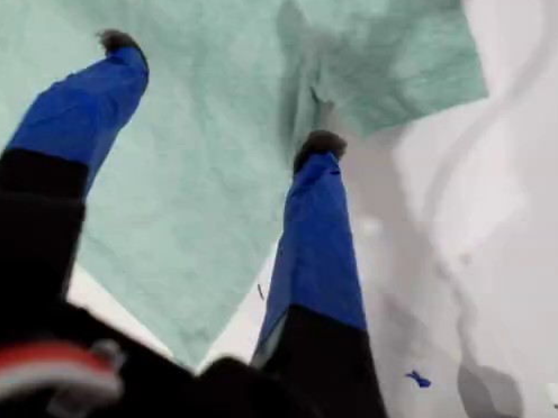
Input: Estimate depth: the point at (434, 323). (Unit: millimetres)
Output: Maybe 321 mm.
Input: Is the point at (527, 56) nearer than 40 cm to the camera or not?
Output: Yes
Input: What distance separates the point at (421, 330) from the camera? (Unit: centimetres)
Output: The camera is 32.6 cm from the point at (421, 330).
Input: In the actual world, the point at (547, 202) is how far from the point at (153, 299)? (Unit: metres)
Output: Roughly 0.265 m in a straight line.
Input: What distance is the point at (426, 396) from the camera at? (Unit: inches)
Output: Maybe 13.4 in.
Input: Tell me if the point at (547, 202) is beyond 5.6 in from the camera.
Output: Yes
